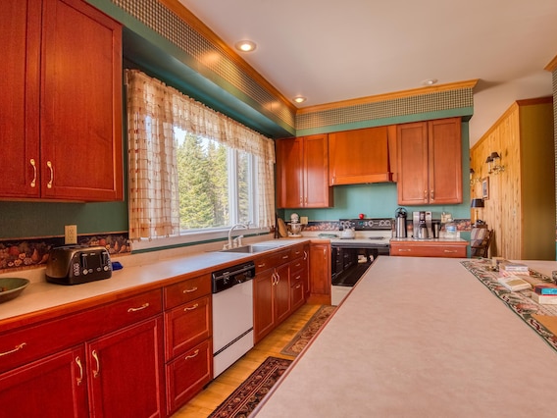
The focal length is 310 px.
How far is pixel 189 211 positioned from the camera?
2.84 metres

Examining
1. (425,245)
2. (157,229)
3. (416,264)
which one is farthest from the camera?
(425,245)

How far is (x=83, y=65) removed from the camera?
157 centimetres

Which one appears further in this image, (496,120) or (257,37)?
(496,120)

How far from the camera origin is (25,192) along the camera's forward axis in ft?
4.37

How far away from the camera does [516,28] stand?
8.21ft

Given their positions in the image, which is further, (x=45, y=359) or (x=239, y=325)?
(x=239, y=325)

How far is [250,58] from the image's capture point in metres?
2.90

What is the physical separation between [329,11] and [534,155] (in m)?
4.03

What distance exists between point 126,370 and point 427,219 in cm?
369

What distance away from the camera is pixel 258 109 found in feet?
10.8

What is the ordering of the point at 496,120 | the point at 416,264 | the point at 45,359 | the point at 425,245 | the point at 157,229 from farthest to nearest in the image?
the point at 496,120, the point at 425,245, the point at 157,229, the point at 416,264, the point at 45,359

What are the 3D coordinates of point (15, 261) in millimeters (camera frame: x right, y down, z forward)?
(-1316, 262, 1529)

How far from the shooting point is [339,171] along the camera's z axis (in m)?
4.17

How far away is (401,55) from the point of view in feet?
9.54

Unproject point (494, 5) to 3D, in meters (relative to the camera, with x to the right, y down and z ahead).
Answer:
(1.55, -1.46, 2.21)

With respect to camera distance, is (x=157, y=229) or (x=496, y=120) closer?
(x=157, y=229)

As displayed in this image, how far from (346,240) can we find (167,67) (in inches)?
109

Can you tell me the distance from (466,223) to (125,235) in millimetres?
3823

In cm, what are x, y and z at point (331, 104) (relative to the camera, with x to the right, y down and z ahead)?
(72, -142, 418)

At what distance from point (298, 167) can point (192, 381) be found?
3116 millimetres

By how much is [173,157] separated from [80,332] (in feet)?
4.90

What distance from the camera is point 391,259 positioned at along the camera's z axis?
2099 mm
